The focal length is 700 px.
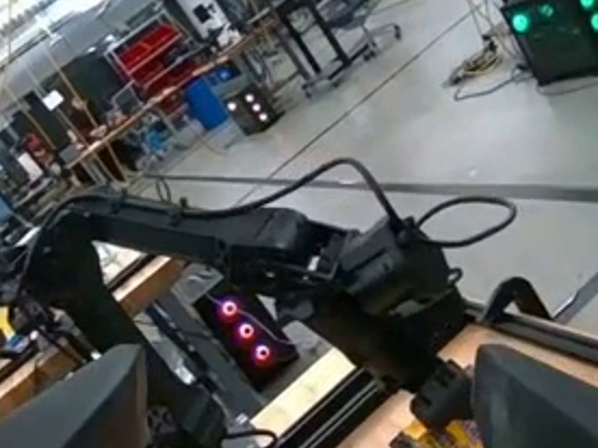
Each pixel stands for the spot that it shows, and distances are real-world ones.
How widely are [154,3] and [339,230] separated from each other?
4900 mm

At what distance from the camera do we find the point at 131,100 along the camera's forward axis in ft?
16.969

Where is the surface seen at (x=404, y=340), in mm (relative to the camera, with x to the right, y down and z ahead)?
(93, 105, 633)

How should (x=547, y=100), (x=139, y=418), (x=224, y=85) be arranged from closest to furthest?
(x=139, y=418), (x=547, y=100), (x=224, y=85)

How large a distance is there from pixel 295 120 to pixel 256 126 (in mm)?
331

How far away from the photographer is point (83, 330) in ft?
2.332

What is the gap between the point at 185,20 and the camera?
5.224 meters

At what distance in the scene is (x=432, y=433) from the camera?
0.667 meters

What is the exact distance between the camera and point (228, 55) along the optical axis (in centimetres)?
541.8

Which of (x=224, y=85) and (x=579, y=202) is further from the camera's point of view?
(x=224, y=85)

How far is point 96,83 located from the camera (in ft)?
16.607

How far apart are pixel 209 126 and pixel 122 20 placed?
3.461 ft

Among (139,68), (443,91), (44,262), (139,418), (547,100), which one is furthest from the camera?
(139,68)

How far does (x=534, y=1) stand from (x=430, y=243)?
3.351 m

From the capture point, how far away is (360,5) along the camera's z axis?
580.4 cm

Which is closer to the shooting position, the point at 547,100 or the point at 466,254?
the point at 466,254

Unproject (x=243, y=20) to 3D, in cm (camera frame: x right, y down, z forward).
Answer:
(-42.5, -152.6, 536.4)

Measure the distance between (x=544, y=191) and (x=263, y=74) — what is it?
3.387m

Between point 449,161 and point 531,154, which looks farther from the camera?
point 449,161

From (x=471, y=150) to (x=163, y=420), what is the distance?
3.181 m

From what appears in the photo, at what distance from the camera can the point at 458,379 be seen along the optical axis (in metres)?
0.609

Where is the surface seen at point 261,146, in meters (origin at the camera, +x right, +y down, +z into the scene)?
(-0.308, -0.608, 5.576)

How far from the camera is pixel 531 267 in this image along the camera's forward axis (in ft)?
8.221
